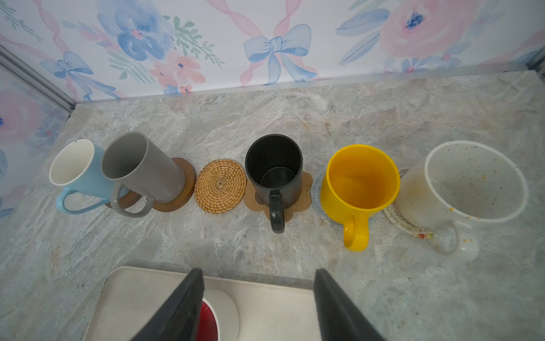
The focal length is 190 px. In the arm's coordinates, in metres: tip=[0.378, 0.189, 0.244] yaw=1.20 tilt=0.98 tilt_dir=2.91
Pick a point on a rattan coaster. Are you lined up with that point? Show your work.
Rattan coaster: at (220, 186)
Going straight down, the gripper lands at: (286, 281)
Gap right in the image ≈ -0.116 m
Gap up in the image ≈ 0.154 m
Image right, in the arm's axes = (cos(yaw), sin(yaw)) = (cos(1.20), sin(1.20)) = (0.362, 0.932)
Image up, in the arm's axes = (-sin(yaw), cos(yaw)) = (-0.932, 0.362)
Move = gap right × image right + gap up × image up = -0.116 × (0.362, 0.932) + 0.154 × (-0.932, 0.362) = (-0.186, -0.052) m
New position = tip + move = (0.378, 0.189) + (-0.186, -0.052) = (0.192, 0.137) m
Length of the move = √((-0.186)² + (-0.052)²) = 0.193 m
Lined up (within 0.02 m)? 0.193 ≥ 0.02, so no
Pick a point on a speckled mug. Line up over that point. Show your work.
Speckled mug: at (464, 189)
Going straight down, the gripper lands at: (286, 281)
Gap right in the image ≈ 0.255 m
Gap up in the image ≈ 0.101 m
Image right, in the arm's axes = (cos(yaw), sin(yaw)) = (cos(1.20), sin(1.20)) = (0.362, 0.932)
Image up, in the arm's axes = (-sin(yaw), cos(yaw)) = (-0.932, 0.362)
Move = gap right × image right + gap up × image up = 0.255 × (0.362, 0.932) + 0.101 × (-0.932, 0.362) = (-0.002, 0.274) m
New position = tip + move = (0.378, 0.189) + (-0.002, 0.274) = (0.376, 0.463) m
Length of the move = √((-0.002)² + 0.274²) = 0.274 m
Lined up already (within 0.02 m)? 0.274 ≥ 0.02, so no
